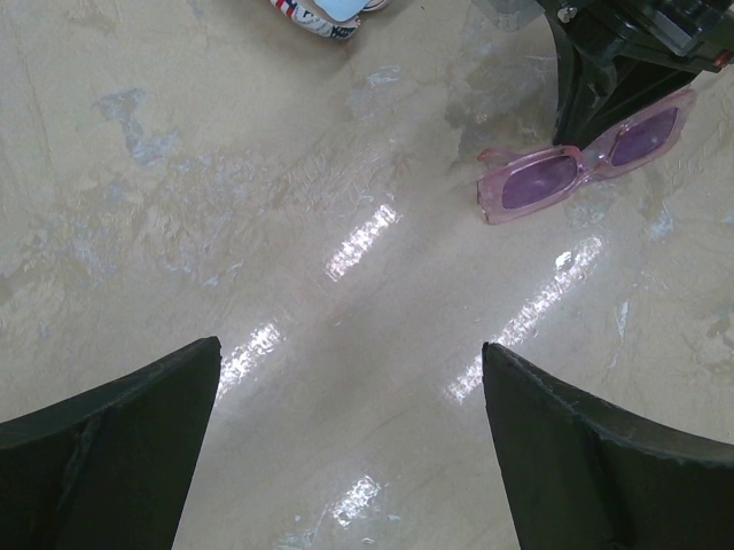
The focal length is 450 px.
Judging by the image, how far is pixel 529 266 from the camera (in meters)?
0.292

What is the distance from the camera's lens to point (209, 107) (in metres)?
0.294

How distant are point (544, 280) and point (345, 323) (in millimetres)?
132

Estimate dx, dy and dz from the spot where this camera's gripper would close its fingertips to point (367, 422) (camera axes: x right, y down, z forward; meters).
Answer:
(0.004, 0.065, 0.130)

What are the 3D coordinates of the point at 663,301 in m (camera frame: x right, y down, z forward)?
(0.191, 0.015, 0.293)

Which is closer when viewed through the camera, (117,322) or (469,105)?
(117,322)

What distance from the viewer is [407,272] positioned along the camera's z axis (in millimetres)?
288

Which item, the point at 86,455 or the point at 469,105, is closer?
the point at 86,455

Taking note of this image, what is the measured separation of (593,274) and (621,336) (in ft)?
0.144

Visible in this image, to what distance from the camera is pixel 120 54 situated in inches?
11.63

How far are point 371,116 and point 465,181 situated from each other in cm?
7.6

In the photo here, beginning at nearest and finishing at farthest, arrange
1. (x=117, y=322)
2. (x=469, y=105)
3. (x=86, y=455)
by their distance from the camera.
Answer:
(x=86, y=455)
(x=117, y=322)
(x=469, y=105)

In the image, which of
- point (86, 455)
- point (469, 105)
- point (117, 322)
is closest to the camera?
point (86, 455)

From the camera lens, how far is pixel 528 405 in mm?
105

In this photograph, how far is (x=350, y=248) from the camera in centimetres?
28.9

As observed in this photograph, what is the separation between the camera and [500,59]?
305mm

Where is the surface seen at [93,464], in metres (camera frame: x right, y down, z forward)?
(-0.051, 0.034, 0.080)

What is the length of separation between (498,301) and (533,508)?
0.196m

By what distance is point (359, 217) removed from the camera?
29.1cm

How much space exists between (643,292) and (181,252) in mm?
302

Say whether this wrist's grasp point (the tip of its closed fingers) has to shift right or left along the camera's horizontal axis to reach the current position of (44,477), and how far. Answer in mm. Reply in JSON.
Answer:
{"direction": "left", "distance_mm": 42}

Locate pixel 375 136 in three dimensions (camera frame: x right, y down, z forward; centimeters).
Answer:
(0.1, -9.4, 29.6)

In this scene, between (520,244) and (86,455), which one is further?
(520,244)

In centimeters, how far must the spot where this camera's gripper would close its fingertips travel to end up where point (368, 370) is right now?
13.8

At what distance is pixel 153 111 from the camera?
292 millimetres

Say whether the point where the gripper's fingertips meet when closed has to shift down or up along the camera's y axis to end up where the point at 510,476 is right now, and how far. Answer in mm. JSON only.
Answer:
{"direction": "down", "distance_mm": 28}

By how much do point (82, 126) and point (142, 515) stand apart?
11.12 inches
